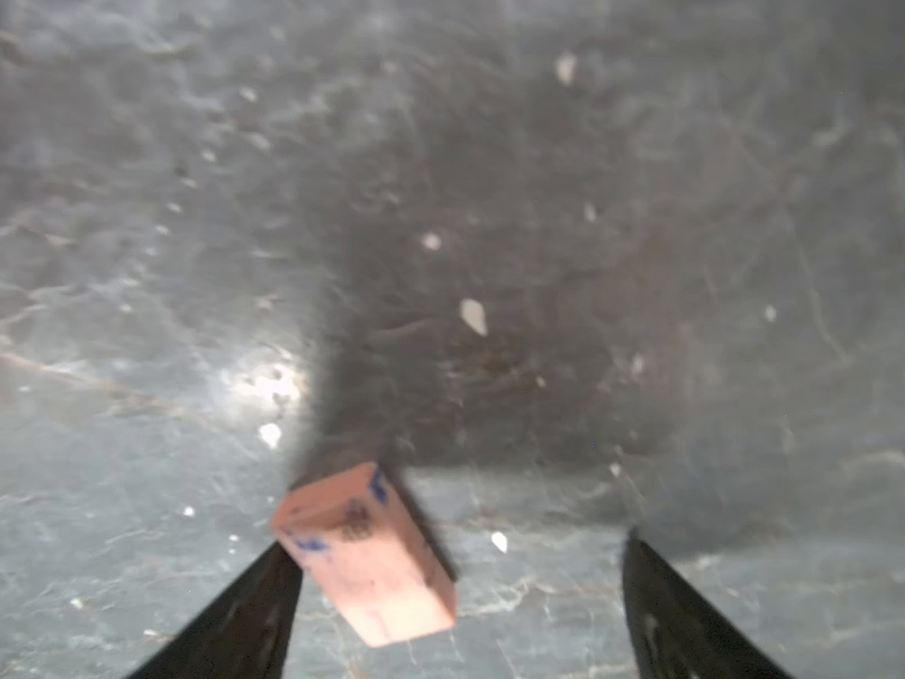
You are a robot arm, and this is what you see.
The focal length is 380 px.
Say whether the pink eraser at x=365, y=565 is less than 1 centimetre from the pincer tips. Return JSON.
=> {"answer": false}
